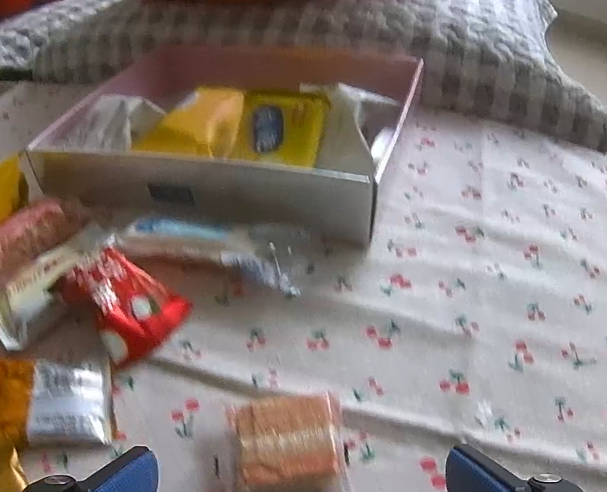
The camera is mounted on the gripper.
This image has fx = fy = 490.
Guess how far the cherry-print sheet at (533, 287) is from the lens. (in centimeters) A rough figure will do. 26 cm.
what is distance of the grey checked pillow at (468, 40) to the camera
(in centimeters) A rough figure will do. 41 cm.
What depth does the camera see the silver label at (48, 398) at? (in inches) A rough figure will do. 8 in.
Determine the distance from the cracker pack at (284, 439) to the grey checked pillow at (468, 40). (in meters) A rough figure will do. 0.39 m.
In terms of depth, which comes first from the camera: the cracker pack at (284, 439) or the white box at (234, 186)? The cracker pack.
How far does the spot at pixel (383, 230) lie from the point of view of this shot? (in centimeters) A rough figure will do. 30 cm.
